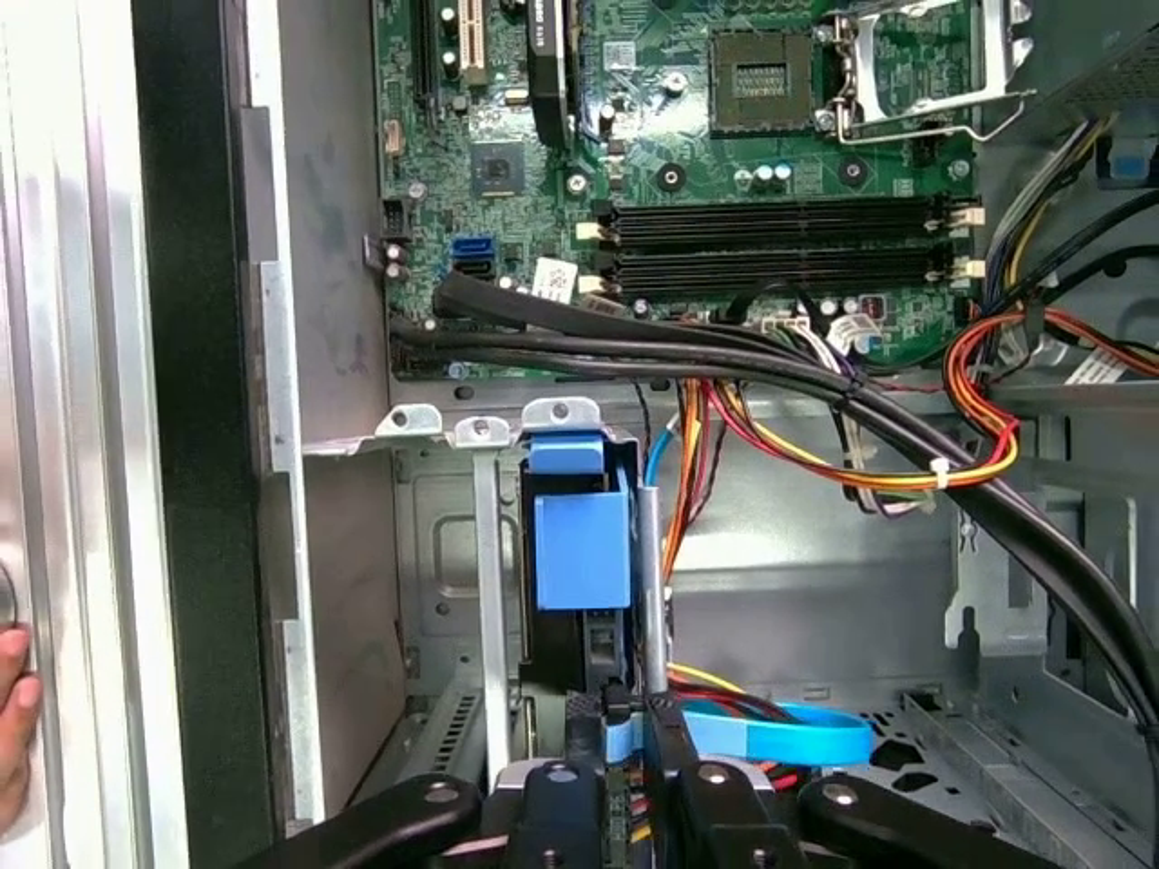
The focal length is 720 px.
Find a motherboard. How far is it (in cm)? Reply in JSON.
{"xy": [629, 158], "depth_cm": 29.5}
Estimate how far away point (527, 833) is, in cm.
9.0
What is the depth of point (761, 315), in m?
0.287
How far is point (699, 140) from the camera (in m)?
0.294
